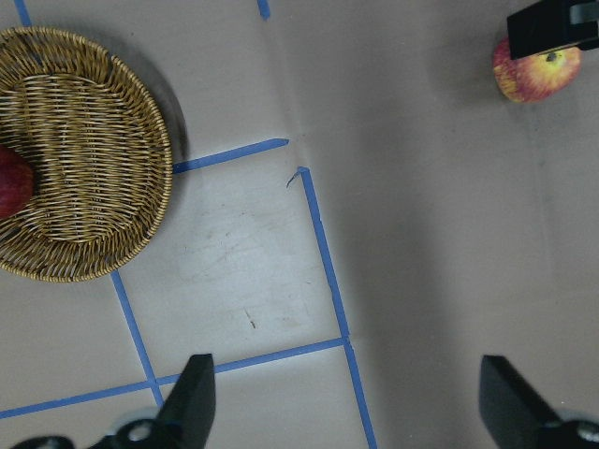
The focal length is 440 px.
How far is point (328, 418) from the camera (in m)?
0.53
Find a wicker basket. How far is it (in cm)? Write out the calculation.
Location: (80, 116)
Edge pixels: (86, 38), (86, 279)
Span in the image = 279 - 38 = 241 px
True span ~ 23.6 cm
Distance from the camera = focal length * true span / span in the image = 440 * 23.6 / 241 = 43.1 cm
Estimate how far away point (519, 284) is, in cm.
48.6
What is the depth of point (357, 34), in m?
0.43
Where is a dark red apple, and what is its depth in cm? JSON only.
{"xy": [15, 170], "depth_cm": 42.8}
